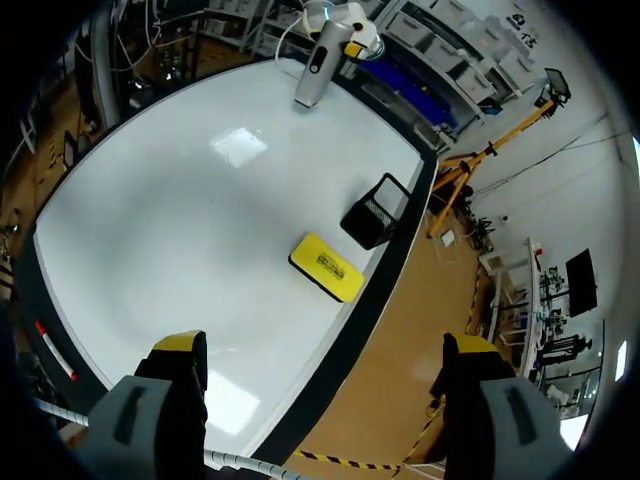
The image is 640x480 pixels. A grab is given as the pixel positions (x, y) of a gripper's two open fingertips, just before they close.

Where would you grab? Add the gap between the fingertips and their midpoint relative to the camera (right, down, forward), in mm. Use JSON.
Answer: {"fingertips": [[307, 293], [341, 253]], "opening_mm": 86, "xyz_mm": [1, 41, 311]}

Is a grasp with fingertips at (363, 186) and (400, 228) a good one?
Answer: Yes

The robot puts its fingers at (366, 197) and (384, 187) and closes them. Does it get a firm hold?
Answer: No

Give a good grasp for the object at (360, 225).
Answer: [[369, 181], [401, 227]]

